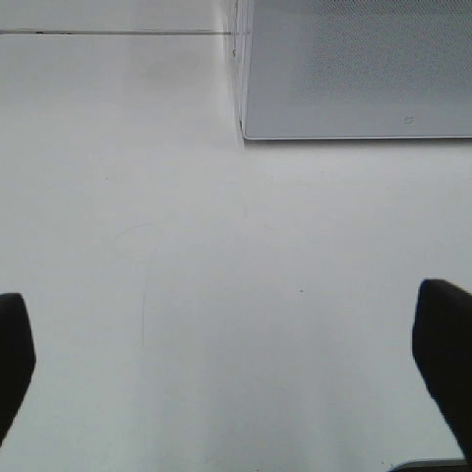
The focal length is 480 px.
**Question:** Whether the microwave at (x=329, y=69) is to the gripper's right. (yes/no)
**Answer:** Yes.

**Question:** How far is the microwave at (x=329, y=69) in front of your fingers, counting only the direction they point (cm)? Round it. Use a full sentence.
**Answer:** The microwave at (x=329, y=69) lies ahead of the gripper tips, along the gripper axis, by 38 cm.

